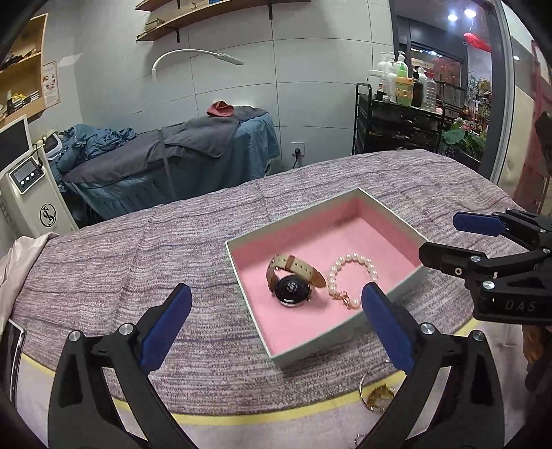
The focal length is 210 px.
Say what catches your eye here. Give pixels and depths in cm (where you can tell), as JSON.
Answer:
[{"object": "massage bed", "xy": [173, 159], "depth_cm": 72.3}, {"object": "tan strap", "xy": [300, 268], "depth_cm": 19.4}, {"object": "pearl bracelet", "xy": [352, 273]}]

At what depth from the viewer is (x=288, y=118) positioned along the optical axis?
1.237 meters

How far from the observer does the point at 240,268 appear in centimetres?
26.6

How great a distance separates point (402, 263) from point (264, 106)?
1.288 metres

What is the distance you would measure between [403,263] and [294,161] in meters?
1.280

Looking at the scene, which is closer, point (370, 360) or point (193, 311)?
point (370, 360)

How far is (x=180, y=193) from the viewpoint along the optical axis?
802 mm

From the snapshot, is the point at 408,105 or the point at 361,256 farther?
the point at 408,105

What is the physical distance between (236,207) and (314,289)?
214 mm

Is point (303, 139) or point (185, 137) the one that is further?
point (303, 139)

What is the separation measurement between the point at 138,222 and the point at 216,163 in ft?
1.524

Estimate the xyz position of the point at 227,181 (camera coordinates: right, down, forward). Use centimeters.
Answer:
(-19.8, -17.1, 85.4)

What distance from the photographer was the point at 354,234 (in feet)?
0.922

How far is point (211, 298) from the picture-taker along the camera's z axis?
0.777 ft

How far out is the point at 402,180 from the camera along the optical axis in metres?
0.357

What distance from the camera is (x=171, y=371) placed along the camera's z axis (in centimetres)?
16.0

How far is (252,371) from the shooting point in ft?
0.544

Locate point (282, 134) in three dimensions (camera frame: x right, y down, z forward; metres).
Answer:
(0.042, -0.580, 1.315)
